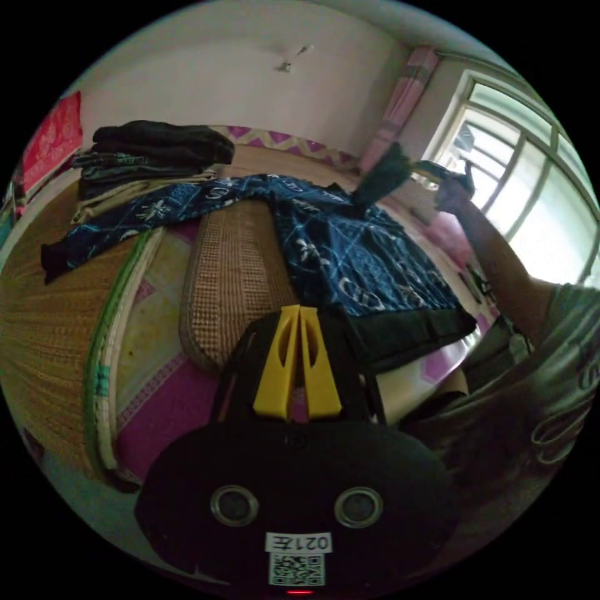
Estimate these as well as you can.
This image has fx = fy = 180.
Question: camera to the point at 189,332 distance pls
[A] 9.0cm [B] 17.0cm
Answer: B

Question: Tell me how far into the scene the point at 249,195 sits, measured from the camera.
[A] 87.0cm [B] 41.4cm
Answer: B

Question: Estimate how far from the lens the point at 382,280 is.
[A] 81.3cm [B] 17.3cm [C] 8.0cm [D] 37.5cm
Answer: D

Question: Identify the one closer to the camera: the point at 268,252 or the point at 340,379.
[A] the point at 268,252 [B] the point at 340,379
Answer: B

Question: Estimate the camera's range to the point at 149,272.
[A] 21.5cm [B] 48.3cm [C] 14.3cm [D] 32.2cm
Answer: A

Question: How far is the point at 382,280 away from the point at 268,252?
[A] 25.5cm [B] 51.9cm
Answer: A

Question: How far is the point at 214,449 from me, looking through this camera?
[A] 2.4cm [B] 4.1cm
Answer: B

